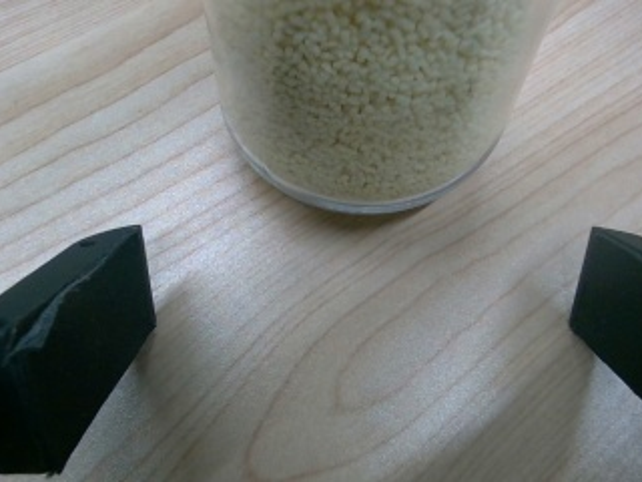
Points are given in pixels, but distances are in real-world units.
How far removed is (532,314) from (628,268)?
37mm

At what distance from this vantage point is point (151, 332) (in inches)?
3.96

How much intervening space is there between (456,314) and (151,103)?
11.0cm

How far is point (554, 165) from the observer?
126mm

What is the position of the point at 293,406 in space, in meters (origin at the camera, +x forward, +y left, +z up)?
(0.102, 0.006, -0.039)

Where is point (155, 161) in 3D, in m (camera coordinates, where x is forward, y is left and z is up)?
(0.128, 0.048, 0.023)

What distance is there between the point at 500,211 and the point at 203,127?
0.297 ft

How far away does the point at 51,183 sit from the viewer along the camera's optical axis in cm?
12.5

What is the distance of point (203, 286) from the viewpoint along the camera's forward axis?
113mm

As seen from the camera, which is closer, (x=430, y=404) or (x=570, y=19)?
(x=430, y=404)

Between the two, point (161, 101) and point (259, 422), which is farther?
point (161, 101)

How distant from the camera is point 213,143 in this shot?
13.1cm

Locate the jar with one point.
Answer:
(372, 99)

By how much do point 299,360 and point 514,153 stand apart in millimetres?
86

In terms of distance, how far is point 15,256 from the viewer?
11.6cm

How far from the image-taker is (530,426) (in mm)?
100

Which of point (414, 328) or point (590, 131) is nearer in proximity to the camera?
point (414, 328)

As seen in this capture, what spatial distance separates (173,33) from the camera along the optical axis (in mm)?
148
